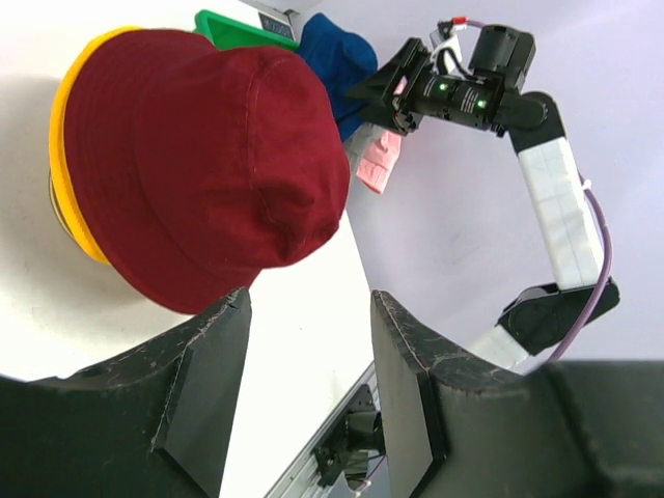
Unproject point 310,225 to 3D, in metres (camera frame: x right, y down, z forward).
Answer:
(-0.010, -0.021, 0.313)

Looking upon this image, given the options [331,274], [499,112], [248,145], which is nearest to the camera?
[248,145]

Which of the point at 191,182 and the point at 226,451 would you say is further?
the point at 191,182

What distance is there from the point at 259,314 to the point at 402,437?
49.9 centimetres

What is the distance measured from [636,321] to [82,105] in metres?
0.86

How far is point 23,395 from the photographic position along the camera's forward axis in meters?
0.04

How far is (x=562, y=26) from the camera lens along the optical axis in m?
0.67

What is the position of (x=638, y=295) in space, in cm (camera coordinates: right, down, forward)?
(54.3, 7.3, 69.5)

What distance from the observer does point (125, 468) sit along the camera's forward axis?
0.06m

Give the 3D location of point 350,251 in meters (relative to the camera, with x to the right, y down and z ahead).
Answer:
(0.053, -0.003, 0.843)

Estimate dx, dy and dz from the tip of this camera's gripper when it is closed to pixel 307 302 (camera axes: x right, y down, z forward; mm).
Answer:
(-22, 65, 527)

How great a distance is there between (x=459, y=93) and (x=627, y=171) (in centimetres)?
36.3

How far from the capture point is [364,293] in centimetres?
85.9

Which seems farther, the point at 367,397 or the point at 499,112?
the point at 367,397

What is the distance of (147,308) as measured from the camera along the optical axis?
426mm

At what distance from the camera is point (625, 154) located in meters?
0.66

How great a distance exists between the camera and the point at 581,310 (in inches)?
18.51

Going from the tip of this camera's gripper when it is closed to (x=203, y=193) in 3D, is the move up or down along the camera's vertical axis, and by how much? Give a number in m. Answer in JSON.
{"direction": "up", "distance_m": 0.056}

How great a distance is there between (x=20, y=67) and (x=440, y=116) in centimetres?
47.4

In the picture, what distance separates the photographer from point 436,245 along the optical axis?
33.42 inches

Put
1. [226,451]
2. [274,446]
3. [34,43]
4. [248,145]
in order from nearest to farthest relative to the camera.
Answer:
[226,451] < [248,145] < [34,43] < [274,446]

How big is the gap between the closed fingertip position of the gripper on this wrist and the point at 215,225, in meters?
0.16

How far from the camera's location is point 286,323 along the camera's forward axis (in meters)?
0.62

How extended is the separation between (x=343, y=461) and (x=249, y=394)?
0.24 meters

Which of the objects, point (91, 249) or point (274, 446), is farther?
point (274, 446)

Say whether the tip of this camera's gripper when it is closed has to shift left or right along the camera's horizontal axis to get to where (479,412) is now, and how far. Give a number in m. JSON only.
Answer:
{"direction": "right", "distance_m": 0.023}

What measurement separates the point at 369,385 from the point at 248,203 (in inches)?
23.56
